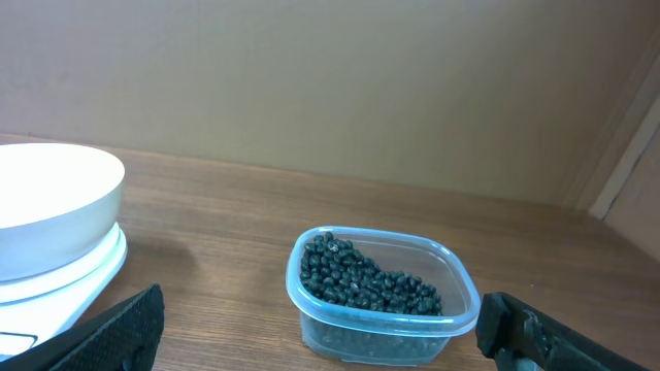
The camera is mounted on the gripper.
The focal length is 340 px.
viewer distance to the surface at (611, 220)	62.7 centimetres
depth reading for the surface at (299, 115)	59.7 centimetres
closer one (the surface at (585, 171), the surface at (557, 23))	the surface at (557, 23)
farther from viewpoint the surface at (522, 196) vs the surface at (635, 268)	the surface at (522, 196)
the surface at (288, 73) distance from lens	56.5 centimetres
